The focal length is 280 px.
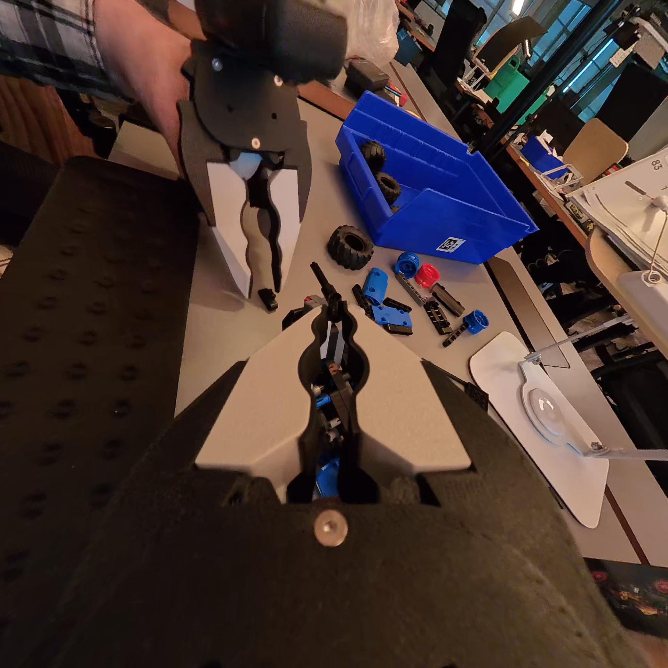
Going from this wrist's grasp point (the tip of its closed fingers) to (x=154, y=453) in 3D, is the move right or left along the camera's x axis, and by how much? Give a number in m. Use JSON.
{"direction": "left", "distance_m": 0.042}

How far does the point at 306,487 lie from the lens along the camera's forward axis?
0.200 metres

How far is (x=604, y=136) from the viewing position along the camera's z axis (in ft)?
4.958

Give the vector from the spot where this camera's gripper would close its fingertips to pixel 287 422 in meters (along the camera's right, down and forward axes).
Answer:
(-0.013, 0.038, -0.079)

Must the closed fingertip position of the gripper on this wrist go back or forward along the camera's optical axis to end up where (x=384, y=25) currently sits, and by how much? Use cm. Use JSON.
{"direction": "forward", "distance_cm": 49.8}

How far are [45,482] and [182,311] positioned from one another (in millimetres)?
120

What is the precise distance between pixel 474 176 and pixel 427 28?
15.771ft

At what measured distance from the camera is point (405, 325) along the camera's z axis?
334 millimetres

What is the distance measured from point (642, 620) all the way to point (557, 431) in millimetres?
186

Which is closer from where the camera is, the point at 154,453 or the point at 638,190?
the point at 154,453

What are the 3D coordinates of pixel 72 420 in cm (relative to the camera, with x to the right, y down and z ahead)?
(-13.6, 4.5, 14.6)

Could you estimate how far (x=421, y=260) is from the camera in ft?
1.449

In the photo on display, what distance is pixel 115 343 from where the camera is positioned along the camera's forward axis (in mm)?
173

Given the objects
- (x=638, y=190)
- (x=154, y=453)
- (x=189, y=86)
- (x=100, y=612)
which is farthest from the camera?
(x=638, y=190)

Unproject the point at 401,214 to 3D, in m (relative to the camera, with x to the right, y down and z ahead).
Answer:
(0.084, -0.148, 0.348)

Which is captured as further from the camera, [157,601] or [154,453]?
[154,453]

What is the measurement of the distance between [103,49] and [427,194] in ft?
0.988

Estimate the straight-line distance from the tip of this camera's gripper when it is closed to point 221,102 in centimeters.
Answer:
15.1

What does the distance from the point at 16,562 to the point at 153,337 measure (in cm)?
11.6

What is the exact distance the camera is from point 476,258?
0.509 meters

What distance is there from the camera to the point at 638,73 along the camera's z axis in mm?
1322

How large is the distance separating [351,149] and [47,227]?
0.368 metres

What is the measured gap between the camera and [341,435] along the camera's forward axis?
19.3 cm

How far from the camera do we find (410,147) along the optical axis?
1.604ft

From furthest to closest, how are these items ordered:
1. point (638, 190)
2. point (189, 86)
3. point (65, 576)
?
1. point (638, 190)
2. point (189, 86)
3. point (65, 576)

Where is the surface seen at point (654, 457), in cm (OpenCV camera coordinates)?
(34.4, 13.3, 30.1)
